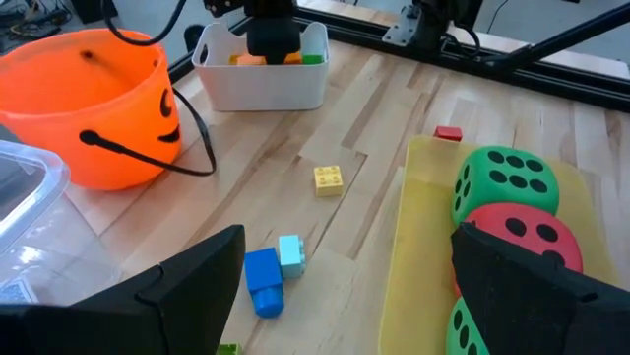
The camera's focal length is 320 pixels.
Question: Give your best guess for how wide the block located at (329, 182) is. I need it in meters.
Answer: approx. 0.032 meters

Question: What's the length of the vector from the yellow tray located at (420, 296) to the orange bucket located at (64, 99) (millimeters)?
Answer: approx. 491 millimeters

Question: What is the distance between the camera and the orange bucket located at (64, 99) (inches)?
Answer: approx. 16.0 inches

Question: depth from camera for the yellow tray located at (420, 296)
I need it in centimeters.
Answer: approx. 31.6 centimeters

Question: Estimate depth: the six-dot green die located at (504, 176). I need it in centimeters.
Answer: approx. 31.3 centimeters

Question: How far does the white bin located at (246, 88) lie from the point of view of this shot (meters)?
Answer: approx. 0.466 meters

